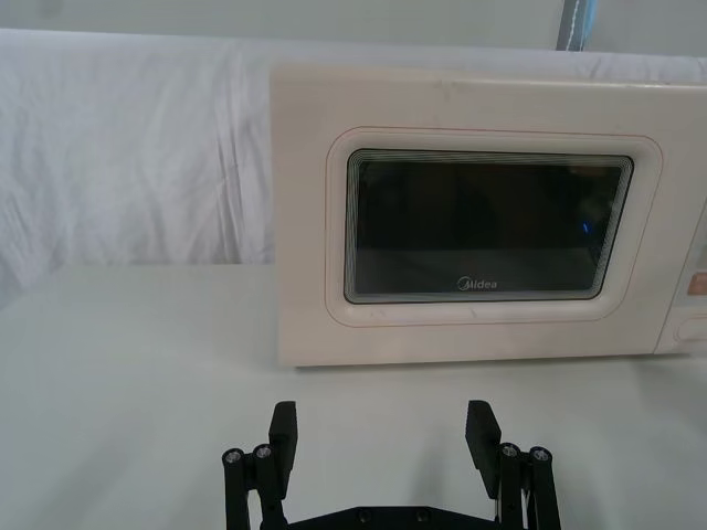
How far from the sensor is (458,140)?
0.317 meters

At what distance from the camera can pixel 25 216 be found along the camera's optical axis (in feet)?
2.151

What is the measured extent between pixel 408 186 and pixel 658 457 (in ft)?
0.892

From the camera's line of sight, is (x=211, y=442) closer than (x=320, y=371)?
Yes

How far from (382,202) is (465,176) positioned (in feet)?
0.216

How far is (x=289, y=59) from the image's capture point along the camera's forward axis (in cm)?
60.8

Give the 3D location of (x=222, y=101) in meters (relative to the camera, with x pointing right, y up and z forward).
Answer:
(-0.191, 0.235, 0.619)

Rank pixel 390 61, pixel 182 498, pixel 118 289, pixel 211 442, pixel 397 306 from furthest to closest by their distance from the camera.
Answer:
pixel 390 61, pixel 118 289, pixel 397 306, pixel 211 442, pixel 182 498

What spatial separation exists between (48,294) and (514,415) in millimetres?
548

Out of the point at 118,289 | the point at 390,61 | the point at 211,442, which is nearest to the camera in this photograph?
the point at 211,442

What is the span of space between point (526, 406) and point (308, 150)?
0.269m

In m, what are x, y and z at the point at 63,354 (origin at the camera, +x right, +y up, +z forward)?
(-0.288, -0.087, 0.425)

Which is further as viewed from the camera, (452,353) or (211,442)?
(452,353)

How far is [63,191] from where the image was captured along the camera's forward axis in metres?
0.647

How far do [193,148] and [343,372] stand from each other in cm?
42.5

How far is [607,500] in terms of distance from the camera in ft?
0.935

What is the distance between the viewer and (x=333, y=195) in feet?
1.057

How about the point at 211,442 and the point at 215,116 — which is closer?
the point at 211,442

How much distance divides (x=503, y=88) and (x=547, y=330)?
0.702ft

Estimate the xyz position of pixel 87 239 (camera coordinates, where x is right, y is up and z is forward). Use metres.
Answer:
(-0.418, 0.042, 0.674)

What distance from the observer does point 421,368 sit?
407 millimetres

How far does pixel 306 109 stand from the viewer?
0.294 metres

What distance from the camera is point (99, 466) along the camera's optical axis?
0.309m
